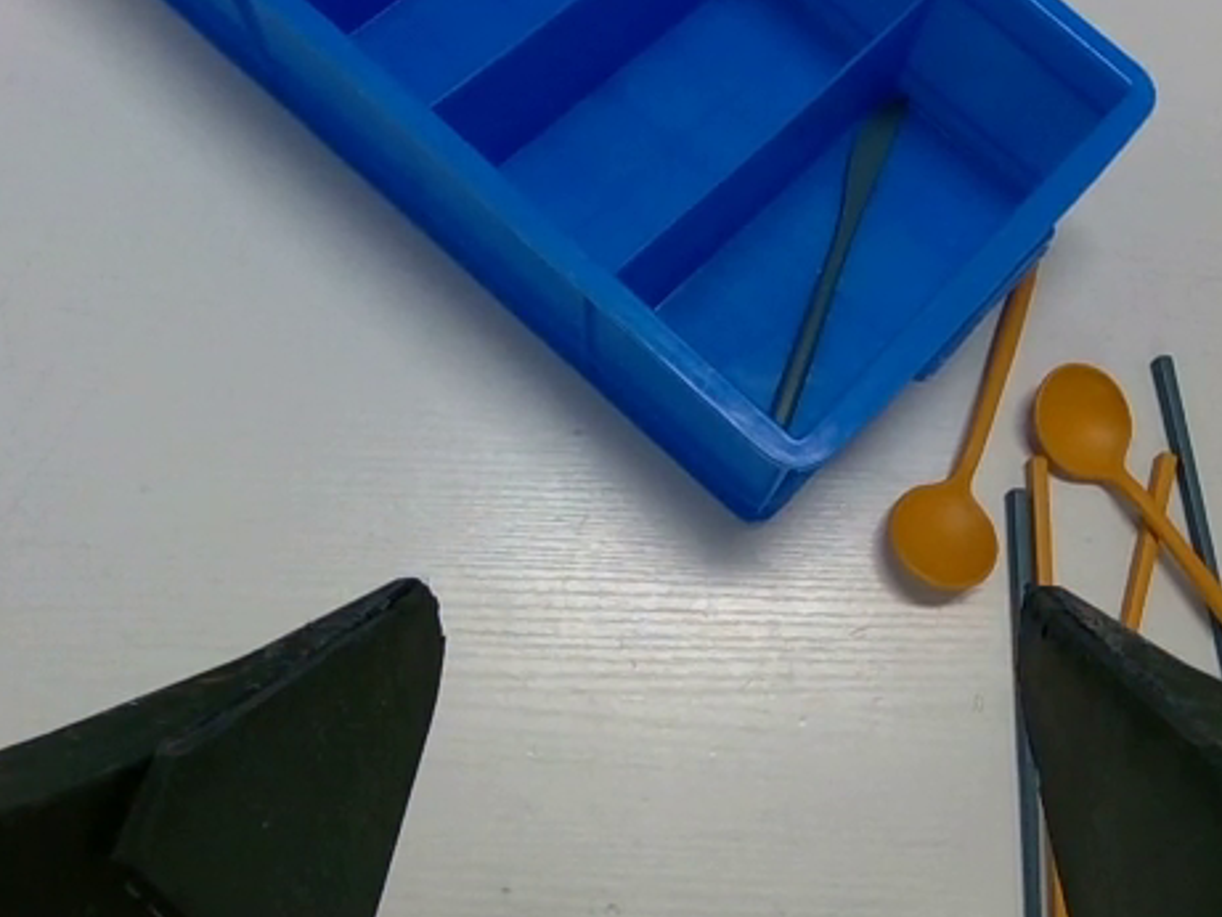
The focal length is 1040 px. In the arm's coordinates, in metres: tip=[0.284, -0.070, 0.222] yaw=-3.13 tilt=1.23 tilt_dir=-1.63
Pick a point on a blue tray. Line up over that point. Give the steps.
Blue tray: pixel (608, 56)
Where the gripper would land: (629, 745)
Offset right in the picture ≈ -0.023 m
Offset up in the picture ≈ 0.257 m
Picture right, in the arm's axes = (cos(yaw), sin(yaw)) = (cos(-3.13), sin(-3.13)) = (-1.000, -0.012)
Picture up, in the arm's axes = (-sin(yaw), cos(yaw)) = (0.012, -1.000)
Move = offset right * picture right + offset up * picture up = -0.023 * (-1.000, -0.012) + 0.257 * (0.012, -1.000) = (0.026, -0.257) m
Target = tip + move = (0.284, -0.070) + (0.026, -0.257) = (0.310, -0.327) m
Length of the move = sqrt(0.026^2 + (-0.257)^2) = 0.258 m
Lined up before the move (within 0.02 m)? 0.258 >= 0.02, so no
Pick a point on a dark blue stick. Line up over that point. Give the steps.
Dark blue stick: pixel (1167, 388)
Where the gripper would land: (629, 745)
Offset right in the picture ≈ 0.206 m
Offset up in the picture ≈ 0.143 m
Picture right, in the arm's axes = (cos(yaw), sin(yaw)) = (cos(-3.13), sin(-3.13)) = (-1.000, -0.012)
Picture up, in the arm's axes = (-sin(yaw), cos(yaw)) = (0.012, -1.000)
Move = offset right * picture right + offset up * picture up = 0.206 * (-1.000, -0.012) + 0.143 * (0.012, -1.000) = (-0.204, -0.145) m
Target = tip + move = (0.284, -0.070) + (-0.204, -0.145) = (0.080, -0.215) m
Length of the move = sqrt((-0.204)^2 + (-0.145)^2) = 0.250 m
Lined up before the move (within 0.02 m)? 0.250 >= 0.02, so no
